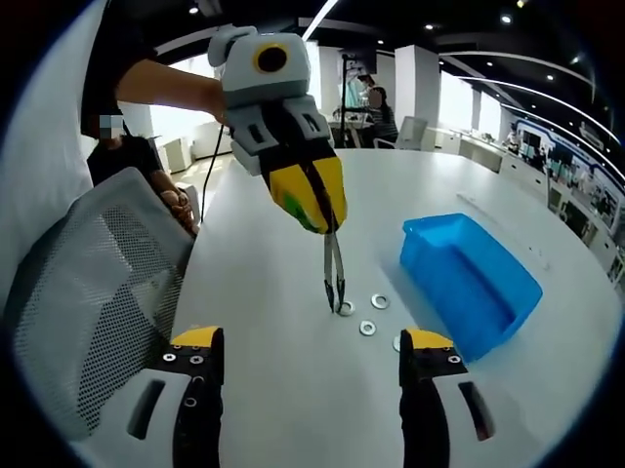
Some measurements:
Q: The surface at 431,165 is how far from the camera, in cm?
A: 61.7 cm.
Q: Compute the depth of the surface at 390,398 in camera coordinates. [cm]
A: 11.5 cm.
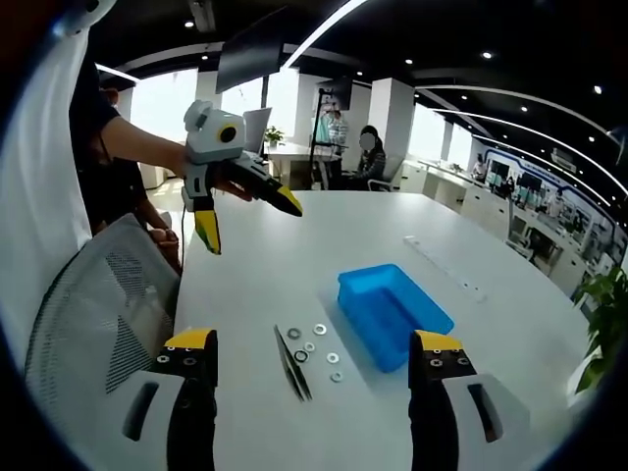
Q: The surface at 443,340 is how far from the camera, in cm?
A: 8.4 cm.
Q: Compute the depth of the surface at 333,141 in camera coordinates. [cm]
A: 189.6 cm.
